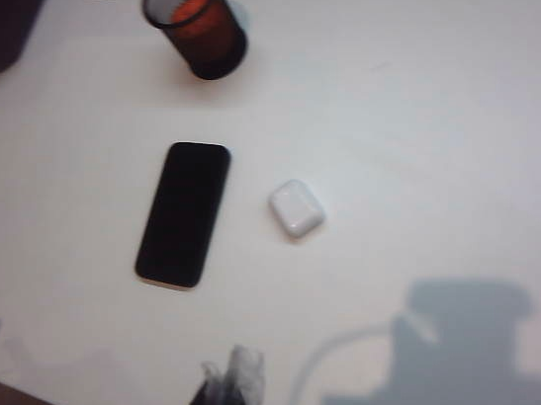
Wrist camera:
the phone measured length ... 16 centimeters.
